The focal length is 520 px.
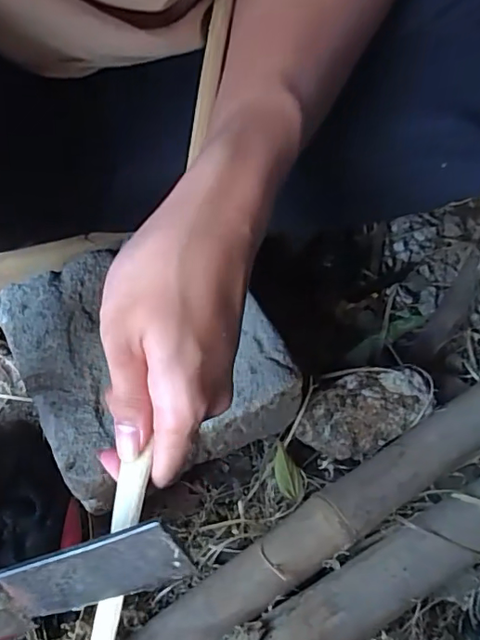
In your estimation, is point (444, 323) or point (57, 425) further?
point (444, 323)

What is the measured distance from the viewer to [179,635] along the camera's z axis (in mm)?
349

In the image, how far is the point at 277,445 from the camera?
0.45m

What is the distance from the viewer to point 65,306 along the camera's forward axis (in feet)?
1.40

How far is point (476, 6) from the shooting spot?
36.5 cm

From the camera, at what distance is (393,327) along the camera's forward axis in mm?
543

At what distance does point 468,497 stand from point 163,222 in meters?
0.33

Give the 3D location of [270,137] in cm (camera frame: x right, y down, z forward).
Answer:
(1.1, -7.4, 24.9)

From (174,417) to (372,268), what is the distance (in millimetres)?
394

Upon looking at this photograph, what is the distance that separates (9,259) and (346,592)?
15.40 inches

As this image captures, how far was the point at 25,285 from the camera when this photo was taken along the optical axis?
43.5cm

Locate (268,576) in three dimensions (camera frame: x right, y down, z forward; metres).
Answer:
(0.021, 0.196, 0.370)

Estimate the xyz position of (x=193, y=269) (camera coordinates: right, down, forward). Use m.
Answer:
(-0.021, -0.018, 0.227)

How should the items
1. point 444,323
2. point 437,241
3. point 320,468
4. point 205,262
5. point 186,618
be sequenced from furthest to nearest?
point 437,241, point 444,323, point 320,468, point 186,618, point 205,262

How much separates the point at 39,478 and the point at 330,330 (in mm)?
313

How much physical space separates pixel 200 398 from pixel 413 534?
25.8 centimetres

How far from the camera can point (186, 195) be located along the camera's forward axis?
0.778 feet

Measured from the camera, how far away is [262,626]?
1.122 ft

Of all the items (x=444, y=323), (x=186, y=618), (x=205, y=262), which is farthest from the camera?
(x=444, y=323)

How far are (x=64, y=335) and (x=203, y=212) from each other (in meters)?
0.23

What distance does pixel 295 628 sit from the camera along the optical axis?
34.4cm

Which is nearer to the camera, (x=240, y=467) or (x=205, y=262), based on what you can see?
(x=205, y=262)

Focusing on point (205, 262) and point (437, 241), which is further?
point (437, 241)
